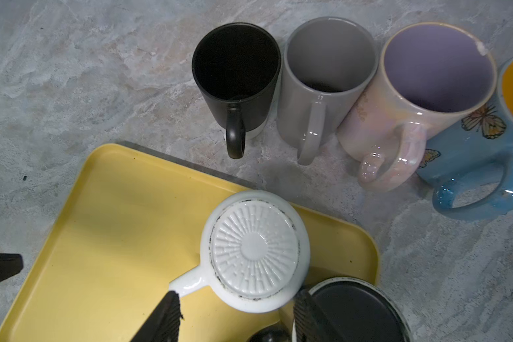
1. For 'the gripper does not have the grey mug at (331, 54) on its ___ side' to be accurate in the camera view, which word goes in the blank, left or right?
Left
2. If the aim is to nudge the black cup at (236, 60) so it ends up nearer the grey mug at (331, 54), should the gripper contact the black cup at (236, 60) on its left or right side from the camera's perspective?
Left
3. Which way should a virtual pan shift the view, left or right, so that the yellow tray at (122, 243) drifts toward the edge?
Right
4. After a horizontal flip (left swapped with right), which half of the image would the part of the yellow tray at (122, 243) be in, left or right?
Right
